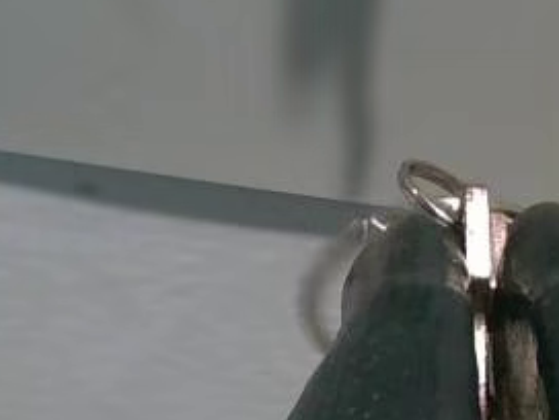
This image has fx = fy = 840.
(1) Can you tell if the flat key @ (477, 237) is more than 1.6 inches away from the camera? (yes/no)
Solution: yes
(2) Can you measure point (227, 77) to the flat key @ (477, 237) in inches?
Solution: 4.3 inches
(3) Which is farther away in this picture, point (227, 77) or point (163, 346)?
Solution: point (163, 346)
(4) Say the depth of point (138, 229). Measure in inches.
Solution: 8.9 inches
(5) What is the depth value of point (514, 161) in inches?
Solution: 6.7 inches
